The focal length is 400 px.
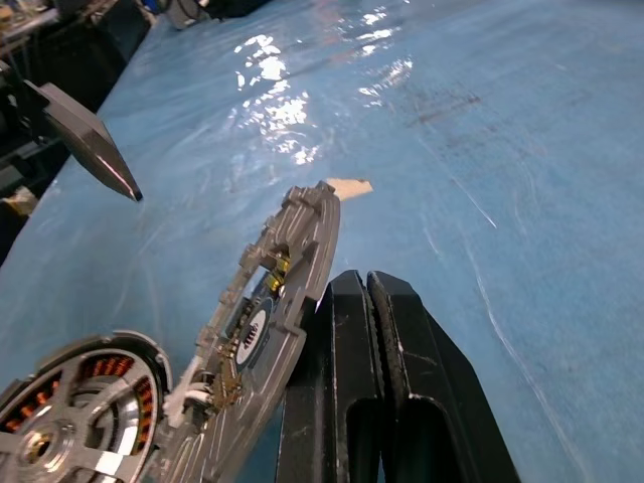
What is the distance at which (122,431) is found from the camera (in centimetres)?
14.4

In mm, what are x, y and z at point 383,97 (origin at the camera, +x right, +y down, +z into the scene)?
(57, -127, 344)

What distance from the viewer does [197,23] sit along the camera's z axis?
2.670 feet

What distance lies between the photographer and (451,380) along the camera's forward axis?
63 millimetres

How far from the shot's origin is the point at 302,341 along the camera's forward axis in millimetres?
71

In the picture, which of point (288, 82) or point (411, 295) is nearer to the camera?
point (411, 295)

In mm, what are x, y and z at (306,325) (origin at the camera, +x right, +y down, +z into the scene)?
(-2, 16, 78)

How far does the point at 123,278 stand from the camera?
0.265 meters

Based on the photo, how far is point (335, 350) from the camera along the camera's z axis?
0.066 metres

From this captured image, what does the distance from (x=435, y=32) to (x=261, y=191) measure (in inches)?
10.66

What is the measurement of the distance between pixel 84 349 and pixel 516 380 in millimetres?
181

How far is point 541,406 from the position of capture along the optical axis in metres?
0.140

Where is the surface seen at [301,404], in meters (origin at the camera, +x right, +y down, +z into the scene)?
(-0.003, 0.025, 0.062)

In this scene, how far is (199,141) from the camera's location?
385 mm

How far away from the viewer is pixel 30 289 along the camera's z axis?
0.291 metres

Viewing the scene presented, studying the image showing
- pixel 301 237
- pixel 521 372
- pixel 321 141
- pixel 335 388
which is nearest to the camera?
pixel 335 388

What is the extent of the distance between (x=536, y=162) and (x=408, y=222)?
86mm

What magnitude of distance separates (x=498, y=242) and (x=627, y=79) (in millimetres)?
175

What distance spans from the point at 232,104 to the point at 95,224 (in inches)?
7.60

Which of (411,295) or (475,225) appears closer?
(411,295)

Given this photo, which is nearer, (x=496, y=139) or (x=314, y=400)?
(x=314, y=400)

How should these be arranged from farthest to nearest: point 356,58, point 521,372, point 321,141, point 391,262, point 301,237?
point 356,58, point 321,141, point 391,262, point 521,372, point 301,237

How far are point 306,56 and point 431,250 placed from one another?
13.78 inches
